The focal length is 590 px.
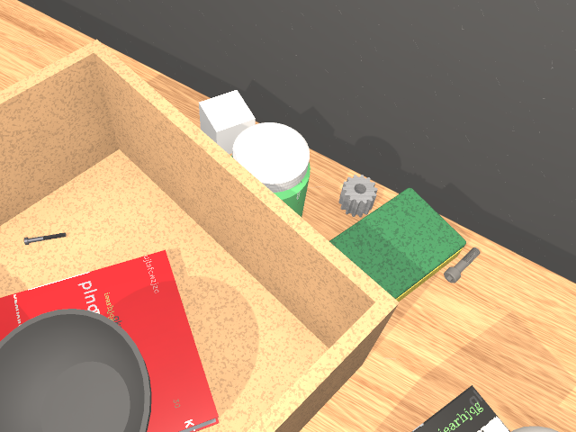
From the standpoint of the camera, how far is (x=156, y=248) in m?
0.493

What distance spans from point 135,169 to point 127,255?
0.087m

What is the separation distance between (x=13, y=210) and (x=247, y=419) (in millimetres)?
259

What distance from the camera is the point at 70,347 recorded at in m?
0.348

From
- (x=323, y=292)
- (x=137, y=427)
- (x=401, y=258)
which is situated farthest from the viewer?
(x=401, y=258)

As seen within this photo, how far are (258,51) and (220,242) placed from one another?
0.412m

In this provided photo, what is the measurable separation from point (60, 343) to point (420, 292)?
286 mm

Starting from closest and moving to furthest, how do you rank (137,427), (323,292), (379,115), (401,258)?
(137,427) < (323,292) < (401,258) < (379,115)

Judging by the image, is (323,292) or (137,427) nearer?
(137,427)

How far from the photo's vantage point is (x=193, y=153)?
0.421 metres

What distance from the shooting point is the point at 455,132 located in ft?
2.437

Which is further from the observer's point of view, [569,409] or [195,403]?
[569,409]

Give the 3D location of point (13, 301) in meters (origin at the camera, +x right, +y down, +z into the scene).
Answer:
(-0.204, 0.063, 0.439)

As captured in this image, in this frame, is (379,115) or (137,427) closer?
(137,427)

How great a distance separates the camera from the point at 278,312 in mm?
472

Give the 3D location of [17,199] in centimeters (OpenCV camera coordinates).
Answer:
(-22.3, -1.4, 48.7)

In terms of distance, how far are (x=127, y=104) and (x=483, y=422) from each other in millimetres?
340

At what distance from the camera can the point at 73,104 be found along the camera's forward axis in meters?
0.464

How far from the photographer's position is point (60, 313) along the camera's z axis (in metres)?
0.330

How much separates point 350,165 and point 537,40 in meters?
0.357

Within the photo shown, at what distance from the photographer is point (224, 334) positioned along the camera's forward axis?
18.06 inches

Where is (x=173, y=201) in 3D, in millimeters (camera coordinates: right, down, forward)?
(-101, -13, 519)

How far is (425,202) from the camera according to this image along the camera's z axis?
512mm
